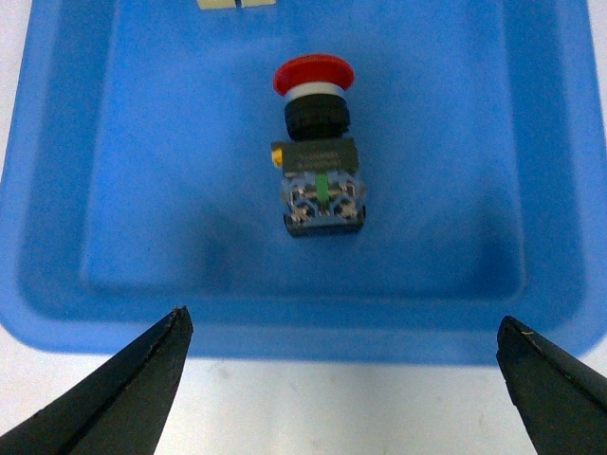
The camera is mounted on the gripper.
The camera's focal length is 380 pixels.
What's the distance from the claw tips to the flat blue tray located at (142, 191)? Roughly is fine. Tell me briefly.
approx 15cm
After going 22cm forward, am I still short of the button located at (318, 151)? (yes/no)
no
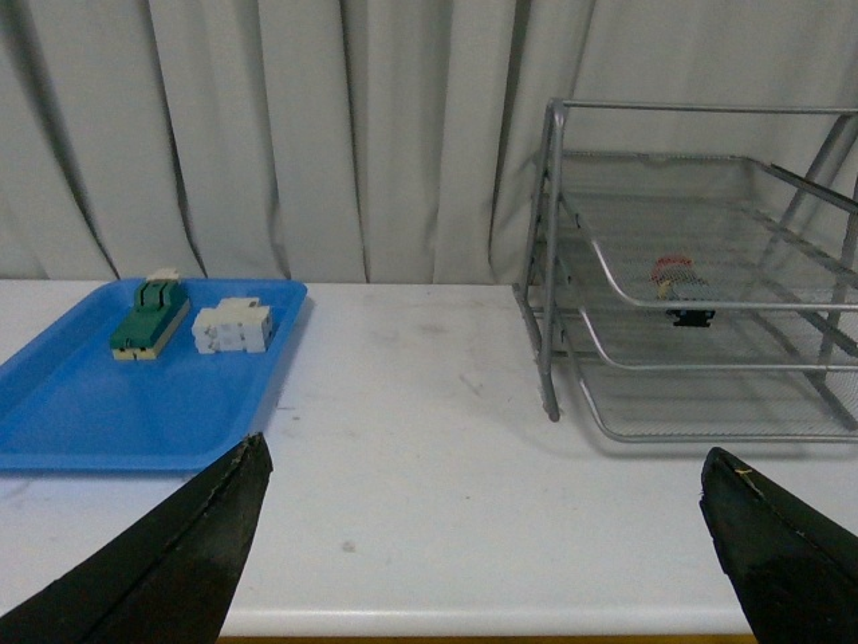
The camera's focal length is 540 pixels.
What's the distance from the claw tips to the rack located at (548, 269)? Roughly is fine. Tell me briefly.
approx 43cm
